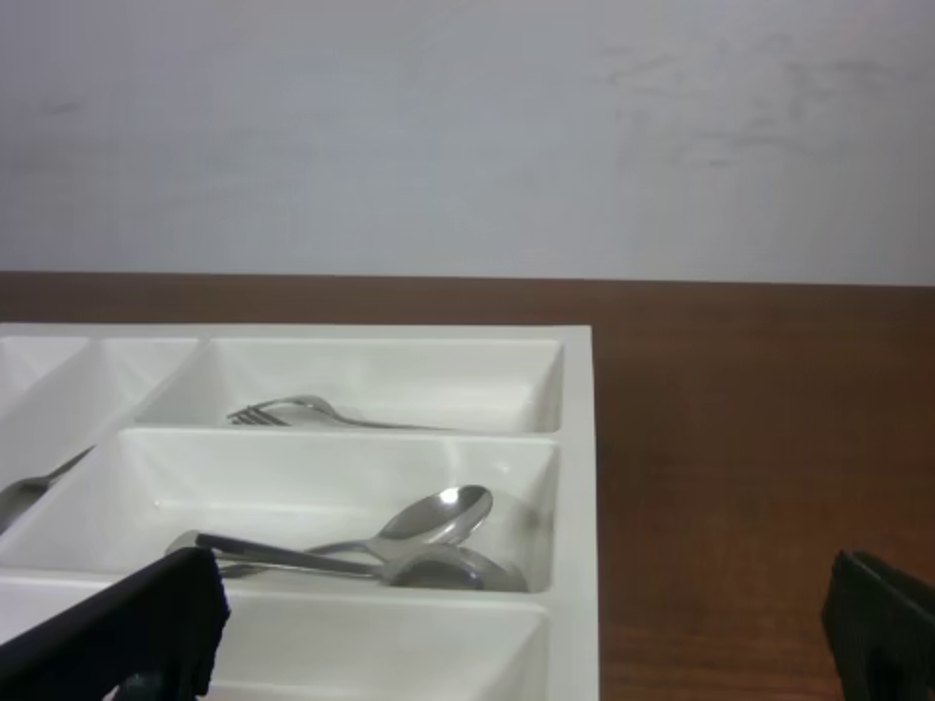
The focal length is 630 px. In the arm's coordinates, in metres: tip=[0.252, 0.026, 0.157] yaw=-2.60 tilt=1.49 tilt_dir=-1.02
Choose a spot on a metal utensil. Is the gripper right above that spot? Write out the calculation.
Metal utensil: at (447, 515)
Where the gripper would land: below the picture
Error right in the picture: about -0.041 m
Error up in the picture: about 0.172 m
Picture right, in the arm's axes = (cos(yaw), sin(yaw)) = (cos(-2.60), sin(-2.60)) = (-0.857, -0.516)
Picture up, in the arm's axes = (-sin(yaw), cos(yaw)) = (0.516, -0.857)
Move = error right * picture right + error up * picture up = -0.041 * (-0.857, -0.516) + 0.172 * (0.516, -0.857) = (0.124, -0.126) m
Goal = tip + move = (0.252, 0.026) + (0.124, -0.126) = (0.376, -0.100) m
Distance to move = sqrt(0.124^2 + (-0.126)^2) = 0.177 m
Lined up (within 0.02 m)? 0.177 >= 0.02, so no
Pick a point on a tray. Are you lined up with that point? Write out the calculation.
Tray: at (47, 390)
Where the gripper would land: below the picture
Error right in the picture: about -0.302 m
Error up in the picture: about 0.264 m
Picture right, in the arm's axes = (cos(yaw), sin(yaw)) = (cos(-2.60), sin(-2.60)) = (-0.857, -0.516)
Picture up, in the arm's axes = (-sin(yaw), cos(yaw)) = (0.516, -0.857)
Move = error right * picture right + error up * picture up = -0.302 * (-0.857, -0.516) + 0.264 * (0.516, -0.857) = (0.395, -0.070) m
Goal = tip + move = (0.252, 0.026) + (0.395, -0.070) = (0.647, -0.044) m
Distance to move = sqrt(0.395^2 + (-0.070)^2) = 0.401 m
Lined up (within 0.02 m)? 0.401 >= 0.02, so no
